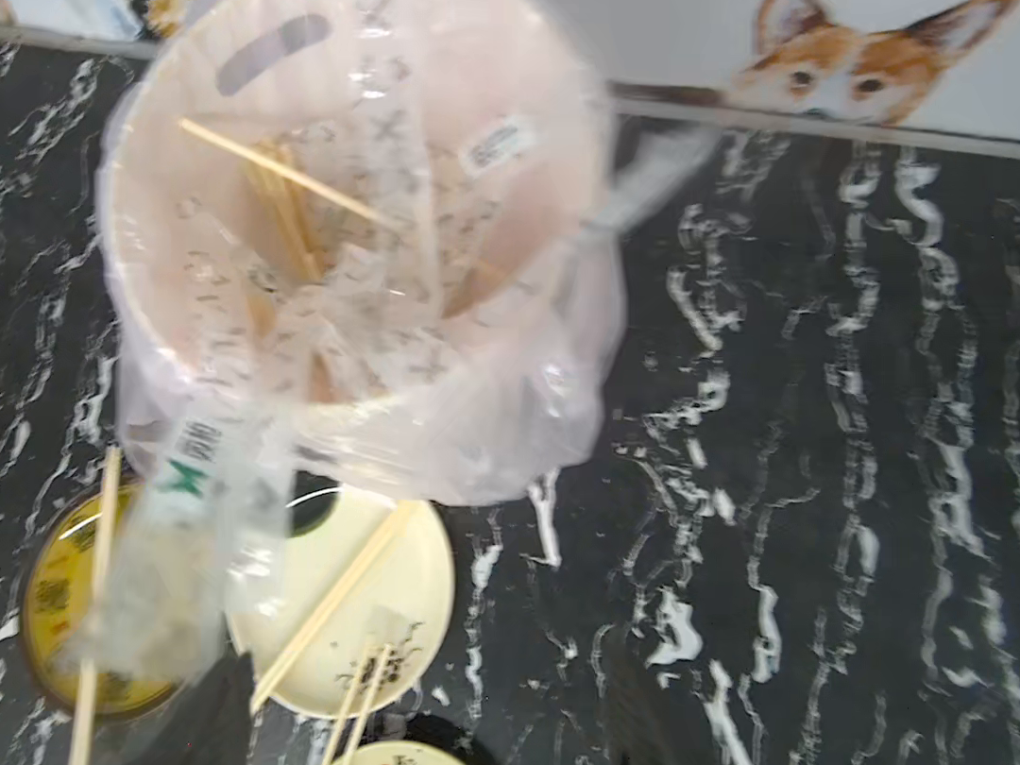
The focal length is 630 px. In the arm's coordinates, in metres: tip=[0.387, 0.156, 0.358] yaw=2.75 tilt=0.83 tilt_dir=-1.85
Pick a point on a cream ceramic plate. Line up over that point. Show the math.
Cream ceramic plate: at (404, 584)
Going straight down, the gripper lands at: (503, 609)
Error right in the picture ~ -0.064 m
Error up in the picture ~ 0.015 m
Picture right, in the arm's axes = (cos(yaw), sin(yaw)) = (cos(2.75), sin(2.75)) = (-0.924, 0.382)
Picture up, in the arm's axes = (-sin(yaw), cos(yaw)) = (-0.382, -0.924)
Move = error right * picture right + error up * picture up = -0.064 * (-0.924, 0.382) + 0.015 * (-0.382, -0.924) = (0.053, -0.038) m
Goal = tip + move = (0.387, 0.156) + (0.053, -0.038) = (0.440, 0.118) m
Distance to move = sqrt(0.053**2 + (-0.038)**2) = 0.065 m
Lined up to begin with (within 0.02 m)? 0.065 >= 0.02, so no
